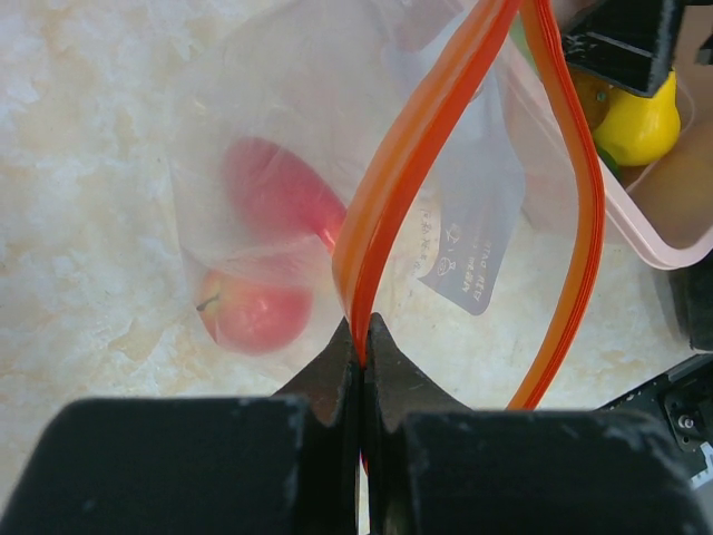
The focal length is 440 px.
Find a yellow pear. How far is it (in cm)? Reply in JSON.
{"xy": [640, 128], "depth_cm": 35.0}
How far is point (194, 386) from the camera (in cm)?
35.4
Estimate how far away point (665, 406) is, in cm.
44.0
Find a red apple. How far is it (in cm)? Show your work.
Location: (251, 317)
Edge pixels: (198, 306), (305, 326)
Apparent span = √((305 - 198)² + (326 - 306)²) = 109 px
Actual span ≈ 8.7 cm
Distance = focal length · actual span / apparent span = 440 · 8.7 / 109 = 35.1 cm
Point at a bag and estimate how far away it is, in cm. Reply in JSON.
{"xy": [350, 144], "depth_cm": 37.0}
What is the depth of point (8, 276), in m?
0.32
